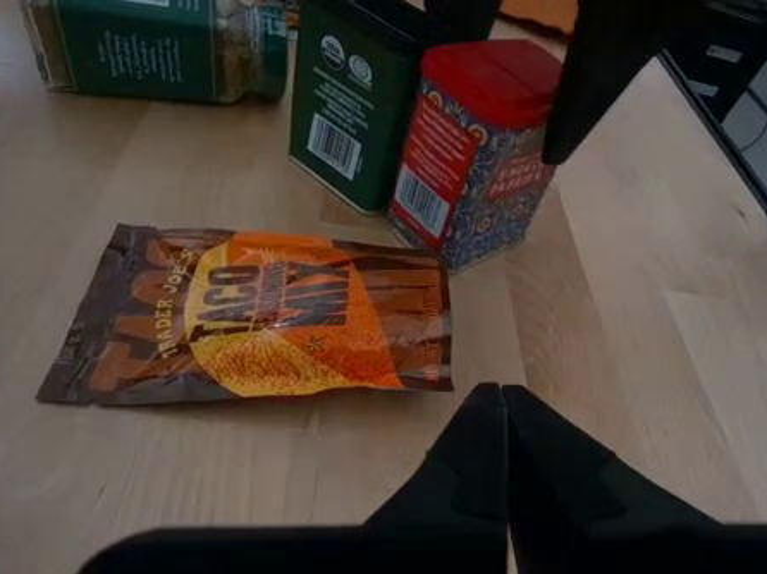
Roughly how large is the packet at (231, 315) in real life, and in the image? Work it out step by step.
Actual size ≈ 12.4 cm
Opposite edges: (76, 315), (449, 315)
Apparent size = 449 - 76 = 373 px
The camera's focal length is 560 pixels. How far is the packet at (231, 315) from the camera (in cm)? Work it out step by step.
Depth = focal length × actual size / apparent size = 560 × 12.4 / 373 = 18.6 cm
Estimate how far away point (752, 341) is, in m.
0.277
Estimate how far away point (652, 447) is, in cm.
21.5
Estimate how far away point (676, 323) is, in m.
0.269
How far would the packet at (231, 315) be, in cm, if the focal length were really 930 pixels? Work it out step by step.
Depth = focal length × actual size / apparent size = 930 × 12.4 / 373 = 30.9 cm
